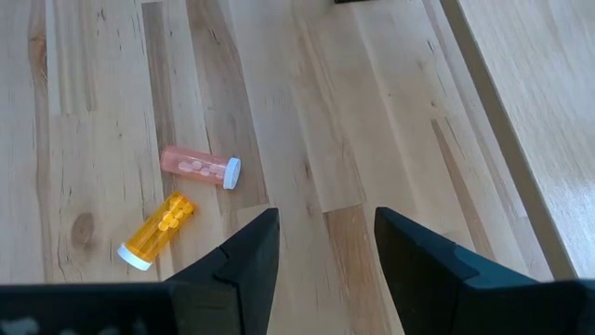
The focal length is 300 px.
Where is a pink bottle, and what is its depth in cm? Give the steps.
Position in the image: (207, 167)
Edges: (162, 158), (238, 175)
Size in pixels = sqrt((238 - 162)^2 + (175 - 158)^2) = 78 px
Physical size: about 6.7 cm
Distance = focal length * physical size / size in pixels = 300 * 6.7 / 78 = 25.8 cm
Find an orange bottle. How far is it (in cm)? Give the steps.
Position in the image: (139, 251)
Edges: (147, 220), (168, 241)
Size in pixels = sqrt((168 - 147)^2 + (241 - 220)^2) = 30 px
Physical size: about 2.3 cm
Distance = focal length * physical size / size in pixels = 300 * 2.3 / 30 = 23.0 cm
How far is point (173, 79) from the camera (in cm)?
28.6
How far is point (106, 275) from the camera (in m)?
0.235
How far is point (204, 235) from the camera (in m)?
0.252
